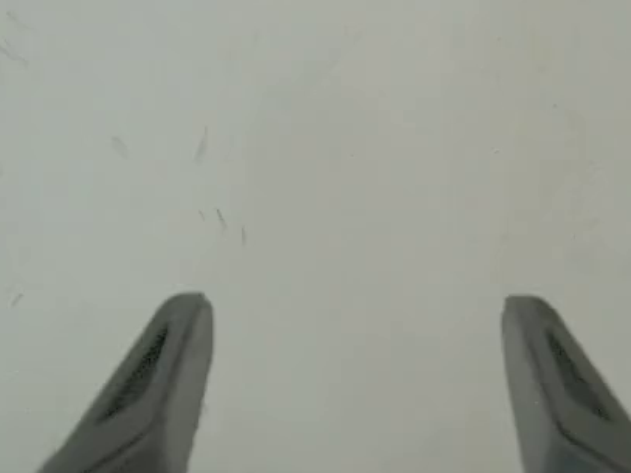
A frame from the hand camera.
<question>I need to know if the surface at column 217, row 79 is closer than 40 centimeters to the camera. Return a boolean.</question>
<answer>False</answer>
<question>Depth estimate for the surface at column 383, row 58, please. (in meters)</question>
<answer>~0.541 meters.</answer>
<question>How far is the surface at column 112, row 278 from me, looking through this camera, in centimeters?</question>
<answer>~60.3 centimeters.</answer>
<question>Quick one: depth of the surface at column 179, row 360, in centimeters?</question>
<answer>~9.8 centimeters.</answer>
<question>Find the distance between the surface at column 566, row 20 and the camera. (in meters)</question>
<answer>~0.523 meters.</answer>
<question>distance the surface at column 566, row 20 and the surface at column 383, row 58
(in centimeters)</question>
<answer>~13.0 centimeters.</answer>
